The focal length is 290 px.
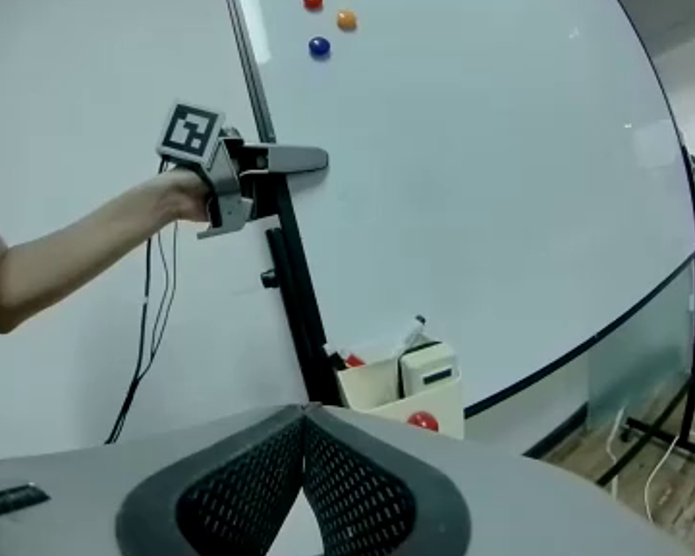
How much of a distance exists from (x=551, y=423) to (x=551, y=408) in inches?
3.63

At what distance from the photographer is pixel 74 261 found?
0.855 ft

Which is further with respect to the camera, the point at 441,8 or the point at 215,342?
the point at 215,342

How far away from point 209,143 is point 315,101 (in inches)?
6.84

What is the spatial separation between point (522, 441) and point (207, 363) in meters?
1.25

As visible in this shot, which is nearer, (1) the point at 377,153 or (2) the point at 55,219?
(1) the point at 377,153

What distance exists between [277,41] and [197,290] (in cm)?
58.1

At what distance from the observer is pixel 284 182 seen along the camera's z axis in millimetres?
358

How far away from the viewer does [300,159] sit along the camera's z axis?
33.1cm

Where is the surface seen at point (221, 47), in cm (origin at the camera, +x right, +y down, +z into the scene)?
(-36.2, -69.0, 66.6)

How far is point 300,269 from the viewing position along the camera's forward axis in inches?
14.56

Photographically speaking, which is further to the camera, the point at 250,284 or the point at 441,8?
the point at 250,284

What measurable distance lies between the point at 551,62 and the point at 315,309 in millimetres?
619

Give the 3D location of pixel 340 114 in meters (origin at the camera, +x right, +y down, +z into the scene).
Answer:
(-0.005, -0.225, 0.369)

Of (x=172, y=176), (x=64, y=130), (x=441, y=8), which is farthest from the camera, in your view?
(x=64, y=130)

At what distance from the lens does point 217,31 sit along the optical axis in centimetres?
65.8

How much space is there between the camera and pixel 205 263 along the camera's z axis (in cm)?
68.0

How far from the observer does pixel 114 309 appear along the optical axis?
612 mm

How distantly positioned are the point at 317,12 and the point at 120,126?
25.01 inches

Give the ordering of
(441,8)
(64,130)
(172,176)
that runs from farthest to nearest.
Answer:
(64,130)
(441,8)
(172,176)

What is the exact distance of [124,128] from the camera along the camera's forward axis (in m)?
0.60

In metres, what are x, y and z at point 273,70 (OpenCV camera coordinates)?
(-0.099, -0.294, 0.345)

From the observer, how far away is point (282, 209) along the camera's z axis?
14.16 inches
